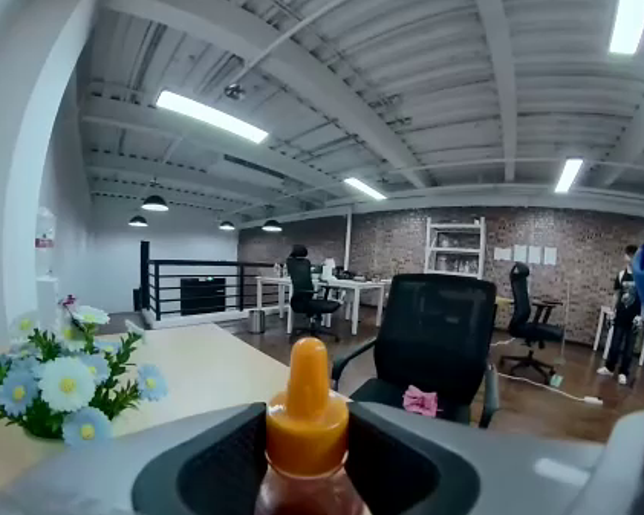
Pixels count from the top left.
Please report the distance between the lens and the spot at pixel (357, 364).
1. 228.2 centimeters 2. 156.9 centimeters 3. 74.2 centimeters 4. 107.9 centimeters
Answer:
1.
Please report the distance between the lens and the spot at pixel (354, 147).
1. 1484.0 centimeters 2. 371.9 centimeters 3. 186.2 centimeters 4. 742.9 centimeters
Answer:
2.
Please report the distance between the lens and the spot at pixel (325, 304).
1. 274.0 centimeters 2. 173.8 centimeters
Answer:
1.
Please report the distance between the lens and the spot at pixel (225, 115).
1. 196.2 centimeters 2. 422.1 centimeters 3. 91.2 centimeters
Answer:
1.
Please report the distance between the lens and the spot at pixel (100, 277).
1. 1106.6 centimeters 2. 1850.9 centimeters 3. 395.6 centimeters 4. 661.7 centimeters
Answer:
3.
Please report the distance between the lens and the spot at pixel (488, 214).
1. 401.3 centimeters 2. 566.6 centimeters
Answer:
1.
